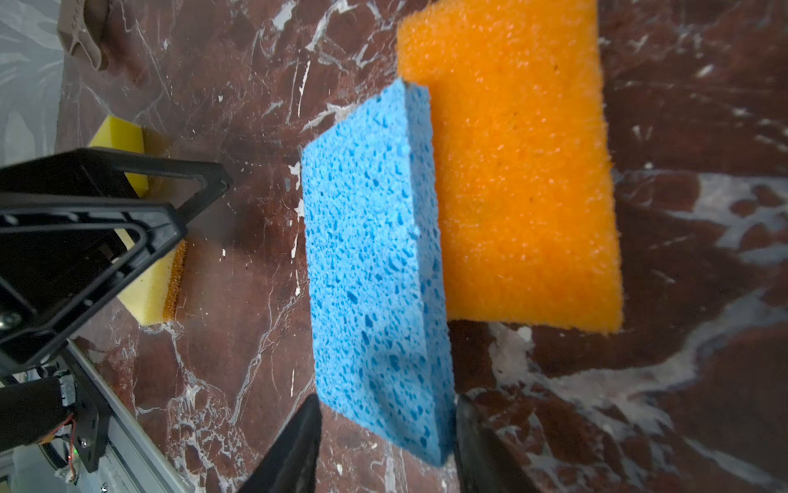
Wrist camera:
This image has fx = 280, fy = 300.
After img = np.fliplr(img), which side of the orange-faced pale foam sponge near <505, 58> is the blue sponge near <370, 202> on, left or right?
Answer:
right
If a card slides sideways across the lens and the orange-faced pale foam sponge near <505, 58> is still visible after the blue sponge near <370, 202> is hidden, which side did the card come from, right or left?
Answer:
left
